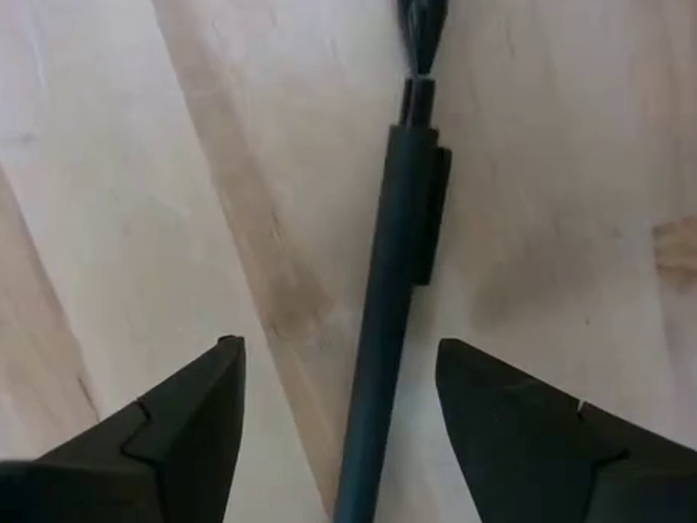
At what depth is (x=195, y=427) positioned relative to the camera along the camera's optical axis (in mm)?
66

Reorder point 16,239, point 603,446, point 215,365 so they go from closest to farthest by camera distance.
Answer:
1. point 603,446
2. point 215,365
3. point 16,239

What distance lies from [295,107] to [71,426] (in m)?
0.096

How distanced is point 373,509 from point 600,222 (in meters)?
0.089

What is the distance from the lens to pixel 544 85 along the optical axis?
0.372 feet

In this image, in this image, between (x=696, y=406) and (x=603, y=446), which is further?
(x=696, y=406)

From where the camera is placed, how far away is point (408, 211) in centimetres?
11.2

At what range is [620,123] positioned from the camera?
0.117 m

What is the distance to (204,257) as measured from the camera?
11.4 centimetres

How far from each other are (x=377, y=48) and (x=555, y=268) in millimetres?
65

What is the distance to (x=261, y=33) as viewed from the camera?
4.12 inches

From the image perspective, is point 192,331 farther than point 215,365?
Yes

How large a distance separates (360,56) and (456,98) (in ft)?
0.074

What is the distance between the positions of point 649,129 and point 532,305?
46 mm

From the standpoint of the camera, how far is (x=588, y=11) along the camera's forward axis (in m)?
0.111

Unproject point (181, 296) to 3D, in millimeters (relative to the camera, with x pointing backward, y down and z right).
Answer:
(-115, 8, -40)

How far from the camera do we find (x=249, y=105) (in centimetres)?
10.8

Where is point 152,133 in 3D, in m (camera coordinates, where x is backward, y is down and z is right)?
(-0.106, -0.028, -0.043)

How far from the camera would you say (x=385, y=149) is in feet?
0.370

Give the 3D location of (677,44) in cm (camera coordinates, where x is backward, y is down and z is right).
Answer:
(-11.5, -4.6, 7.0)

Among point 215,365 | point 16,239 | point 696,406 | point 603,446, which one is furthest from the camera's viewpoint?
point 696,406

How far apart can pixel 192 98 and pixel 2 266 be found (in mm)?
60

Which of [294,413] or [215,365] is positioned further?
[294,413]
